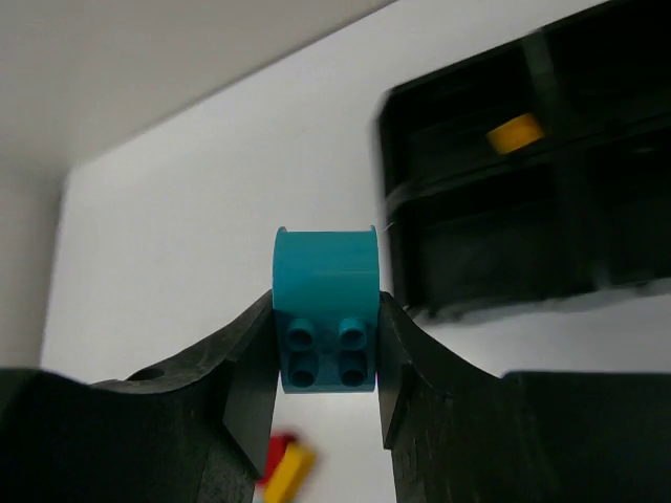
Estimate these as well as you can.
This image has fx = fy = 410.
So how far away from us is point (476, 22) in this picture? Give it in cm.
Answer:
Close to 49.4 centimetres.
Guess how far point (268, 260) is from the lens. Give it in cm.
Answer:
That's 54.3 centimetres.
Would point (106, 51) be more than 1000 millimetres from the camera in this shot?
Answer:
no
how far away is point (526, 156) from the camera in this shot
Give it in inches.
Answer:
13.5 inches or so.
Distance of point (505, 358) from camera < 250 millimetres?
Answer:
no
